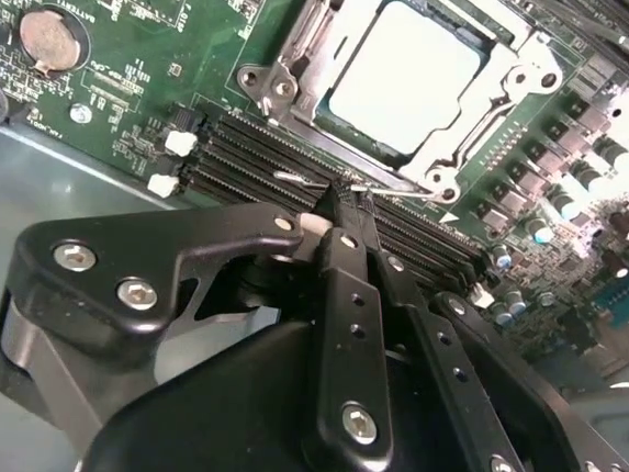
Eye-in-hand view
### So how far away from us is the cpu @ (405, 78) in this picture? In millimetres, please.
152 millimetres.

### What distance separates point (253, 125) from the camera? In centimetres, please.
17.1 centimetres.

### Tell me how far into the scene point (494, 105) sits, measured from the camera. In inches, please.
6.3 inches.

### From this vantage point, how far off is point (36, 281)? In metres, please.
0.064 metres.

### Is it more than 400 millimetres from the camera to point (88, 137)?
No.

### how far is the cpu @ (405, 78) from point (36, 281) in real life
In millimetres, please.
130 millimetres.

